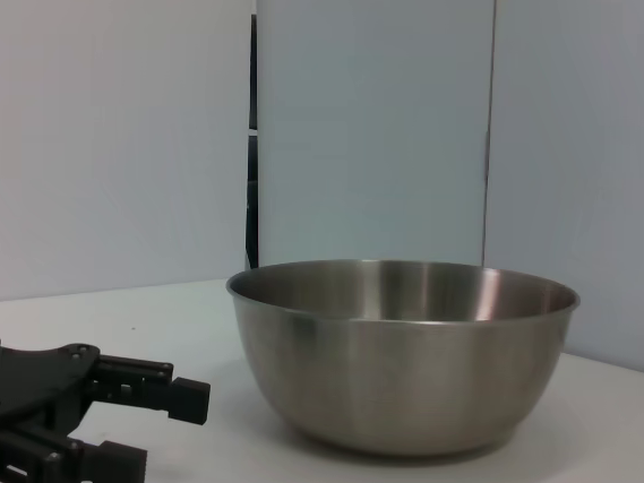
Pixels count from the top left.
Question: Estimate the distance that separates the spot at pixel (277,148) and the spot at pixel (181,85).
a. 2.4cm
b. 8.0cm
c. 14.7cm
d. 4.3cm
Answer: c

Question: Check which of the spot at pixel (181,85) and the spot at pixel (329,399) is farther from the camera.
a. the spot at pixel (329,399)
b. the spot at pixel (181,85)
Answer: b

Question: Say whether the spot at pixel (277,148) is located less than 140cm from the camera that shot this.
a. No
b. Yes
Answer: b

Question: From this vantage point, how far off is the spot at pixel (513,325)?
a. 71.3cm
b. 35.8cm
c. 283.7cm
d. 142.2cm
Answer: b

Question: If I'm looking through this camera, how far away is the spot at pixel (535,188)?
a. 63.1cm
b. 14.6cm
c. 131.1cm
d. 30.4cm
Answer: a

